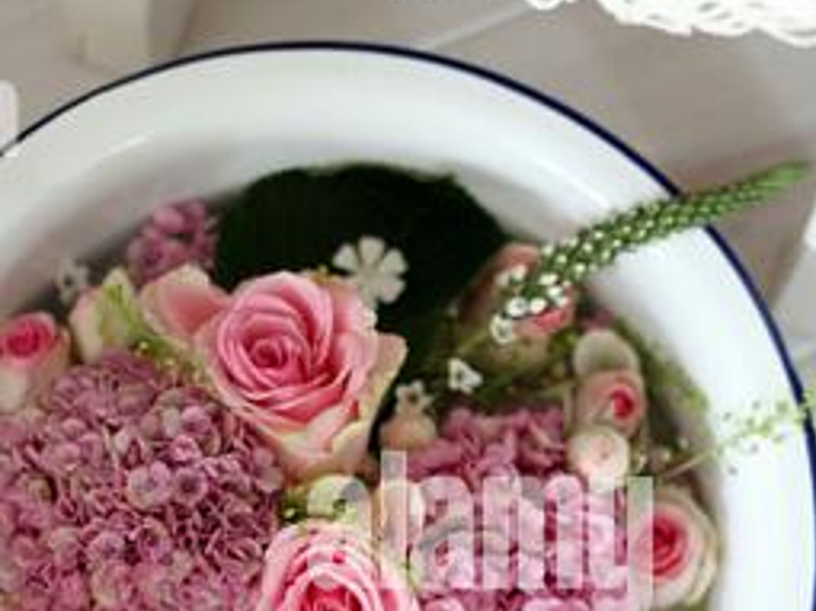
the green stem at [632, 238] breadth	13 millimetres
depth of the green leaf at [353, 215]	1037 millimetres
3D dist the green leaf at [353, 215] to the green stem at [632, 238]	106 millimetres
